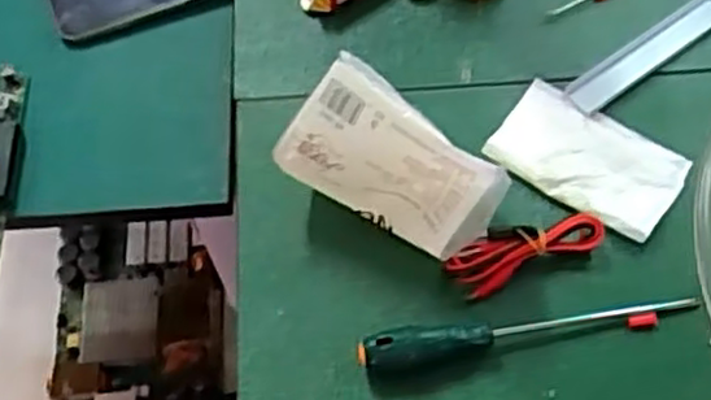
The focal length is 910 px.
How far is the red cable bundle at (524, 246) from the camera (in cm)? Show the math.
Edge pixels: (453, 280), (598, 219)
Actual size ≈ 11.0 cm
Apparent size = sqrt((598 - 453)^2 + (280 - 219)^2) = 157 px
Distance = focal length * actual size / apparent size = 910 * 11.0 / 157 = 63.8 cm
